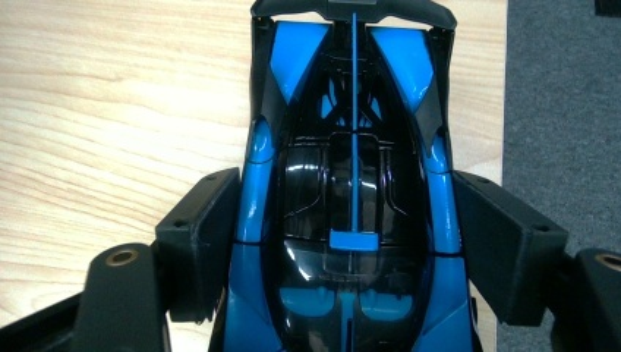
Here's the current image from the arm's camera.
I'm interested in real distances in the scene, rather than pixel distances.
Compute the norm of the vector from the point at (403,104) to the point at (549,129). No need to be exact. roughly 92 centimeters
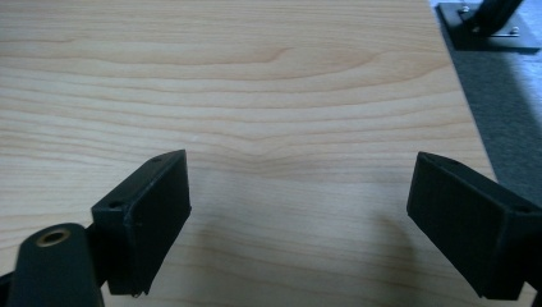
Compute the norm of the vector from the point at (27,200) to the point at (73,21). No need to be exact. roughly 13 centimeters
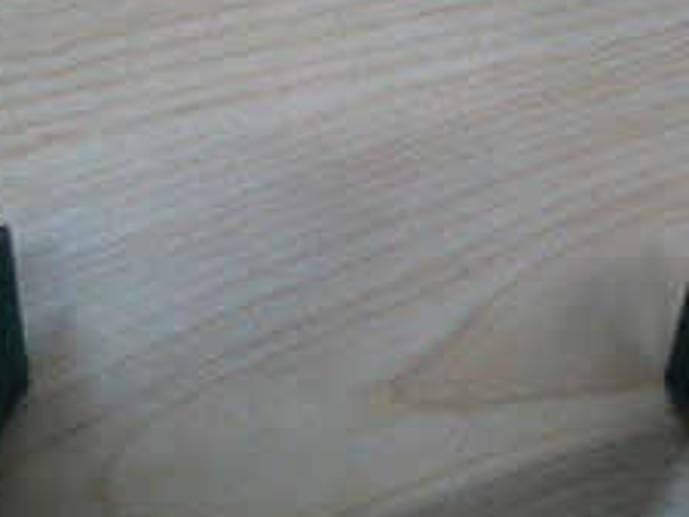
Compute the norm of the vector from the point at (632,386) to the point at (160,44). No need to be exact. roughly 10 centimeters
